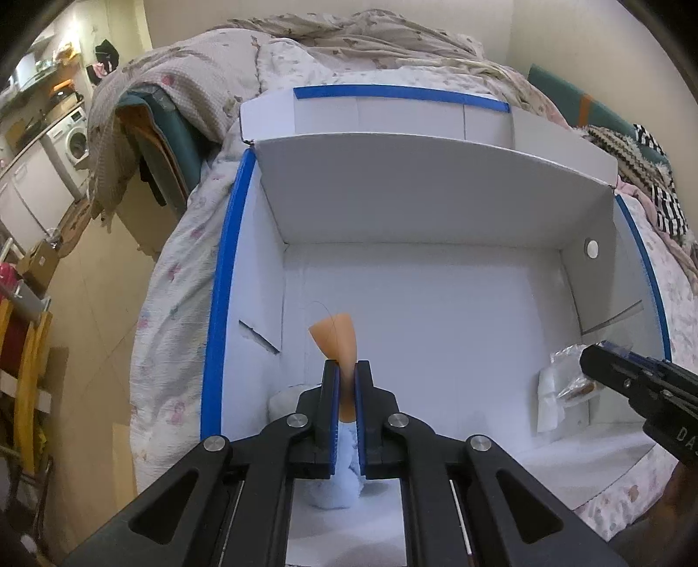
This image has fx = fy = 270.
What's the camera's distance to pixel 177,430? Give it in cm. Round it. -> 19 centimeters
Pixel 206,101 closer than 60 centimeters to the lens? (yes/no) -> Yes
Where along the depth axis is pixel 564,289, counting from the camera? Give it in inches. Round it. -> 9 inches
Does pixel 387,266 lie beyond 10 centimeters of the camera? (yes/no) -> Yes
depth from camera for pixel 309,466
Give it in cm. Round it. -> 7 centimeters
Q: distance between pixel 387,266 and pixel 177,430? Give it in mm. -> 253 millimeters
